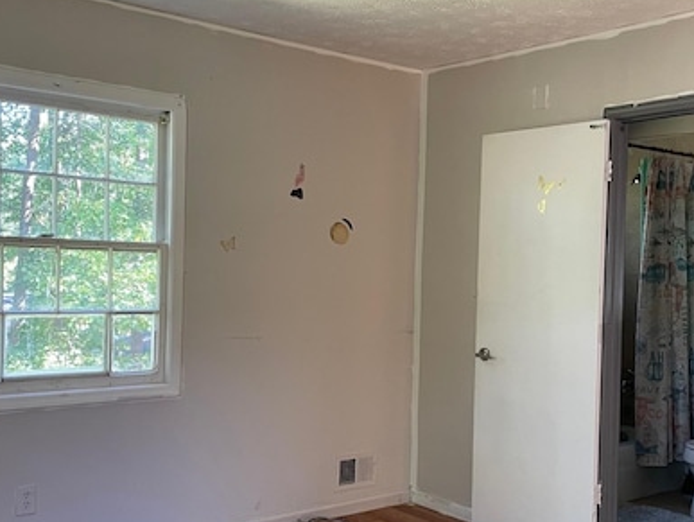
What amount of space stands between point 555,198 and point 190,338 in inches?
70.3

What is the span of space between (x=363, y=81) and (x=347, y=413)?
5.68 feet

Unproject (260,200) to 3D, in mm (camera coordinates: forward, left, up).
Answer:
(4124, 408, 289)

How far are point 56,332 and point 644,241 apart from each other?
330 cm

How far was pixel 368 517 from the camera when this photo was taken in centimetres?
450

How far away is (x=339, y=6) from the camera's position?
360cm

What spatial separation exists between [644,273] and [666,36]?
1724mm

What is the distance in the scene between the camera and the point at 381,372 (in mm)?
4645

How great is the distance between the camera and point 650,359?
502cm

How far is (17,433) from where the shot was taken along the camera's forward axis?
3433mm

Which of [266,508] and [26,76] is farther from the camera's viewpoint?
[266,508]

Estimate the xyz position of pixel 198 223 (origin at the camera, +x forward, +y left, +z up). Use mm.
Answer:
(3915, 670, 169)

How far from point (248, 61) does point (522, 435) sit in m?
2.20

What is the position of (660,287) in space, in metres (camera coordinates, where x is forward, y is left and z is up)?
(5.02, -1.83, -0.16)

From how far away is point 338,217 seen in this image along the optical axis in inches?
174

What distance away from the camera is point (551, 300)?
4.01m

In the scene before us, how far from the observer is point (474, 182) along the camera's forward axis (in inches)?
177

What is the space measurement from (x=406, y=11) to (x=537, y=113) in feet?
3.04

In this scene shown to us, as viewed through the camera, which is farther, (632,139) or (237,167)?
(632,139)

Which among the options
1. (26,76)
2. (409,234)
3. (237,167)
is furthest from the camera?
(409,234)

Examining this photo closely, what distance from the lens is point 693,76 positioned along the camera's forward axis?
11.7 ft

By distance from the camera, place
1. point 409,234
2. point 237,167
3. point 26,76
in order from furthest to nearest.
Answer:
point 409,234 → point 237,167 → point 26,76

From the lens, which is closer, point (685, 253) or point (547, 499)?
point (547, 499)
